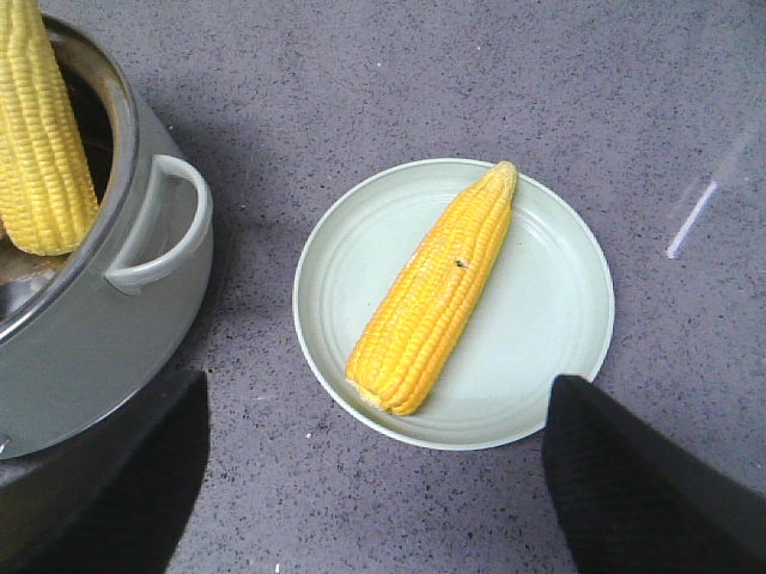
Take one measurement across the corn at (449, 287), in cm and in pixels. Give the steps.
Physical size ≈ 4.5 cm
Edges: (407, 265), (475, 302)
Size in the image = √((475 − 407)² + (302 − 265)²) = 77 px
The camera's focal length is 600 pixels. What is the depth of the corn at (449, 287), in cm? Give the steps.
Distance from the camera = focal length × physical size ÷ size in the image = 600 × 4.5 ÷ 77 = 35.1 cm
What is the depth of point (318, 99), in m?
0.482
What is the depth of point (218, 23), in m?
0.530
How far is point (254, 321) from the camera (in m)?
0.396
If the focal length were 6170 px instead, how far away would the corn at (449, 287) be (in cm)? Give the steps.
Distance from the camera = focal length × physical size ÷ size in the image = 6170 × 4.5 ÷ 77 = 360.6 cm
